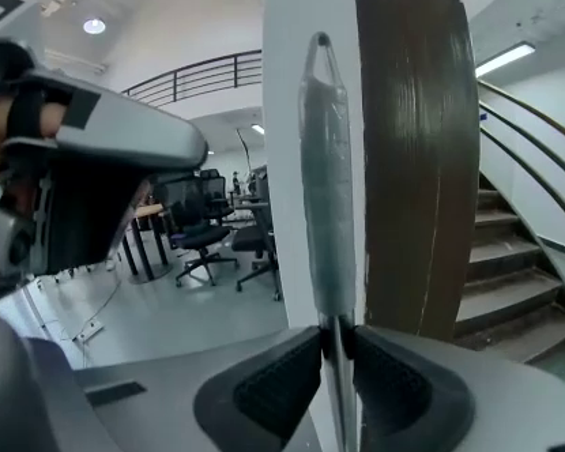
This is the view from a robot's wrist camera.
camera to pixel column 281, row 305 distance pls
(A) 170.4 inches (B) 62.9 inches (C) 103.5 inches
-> (B)
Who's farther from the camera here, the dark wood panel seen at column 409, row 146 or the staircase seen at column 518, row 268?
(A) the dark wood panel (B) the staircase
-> (B)
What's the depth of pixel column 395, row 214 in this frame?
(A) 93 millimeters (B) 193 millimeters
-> (B)
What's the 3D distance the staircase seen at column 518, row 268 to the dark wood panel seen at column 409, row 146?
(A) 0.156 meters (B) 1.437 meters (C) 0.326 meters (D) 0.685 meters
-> (B)
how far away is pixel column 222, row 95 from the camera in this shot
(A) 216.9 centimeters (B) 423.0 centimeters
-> (B)
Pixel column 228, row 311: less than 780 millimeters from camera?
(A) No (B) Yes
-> (A)
